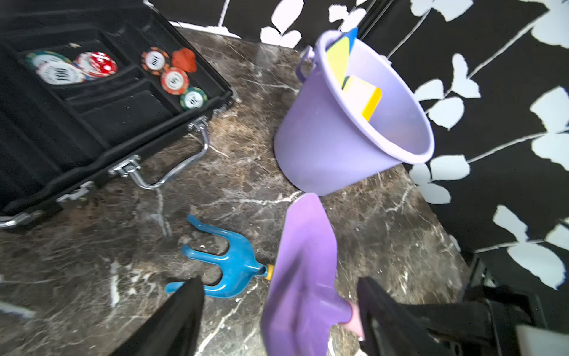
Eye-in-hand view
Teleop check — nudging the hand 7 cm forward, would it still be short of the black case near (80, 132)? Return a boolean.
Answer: true
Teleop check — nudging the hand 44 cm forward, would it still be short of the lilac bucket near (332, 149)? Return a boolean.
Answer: false
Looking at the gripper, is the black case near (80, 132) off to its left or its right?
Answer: Left, judging by the image.
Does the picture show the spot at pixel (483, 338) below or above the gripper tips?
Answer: The spot at pixel (483, 338) appears below the gripper tips in the picture.
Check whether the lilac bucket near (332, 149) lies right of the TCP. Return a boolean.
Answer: true
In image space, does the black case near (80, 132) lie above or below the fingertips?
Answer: In the photo, the black case near (80, 132) is above the fingertips.
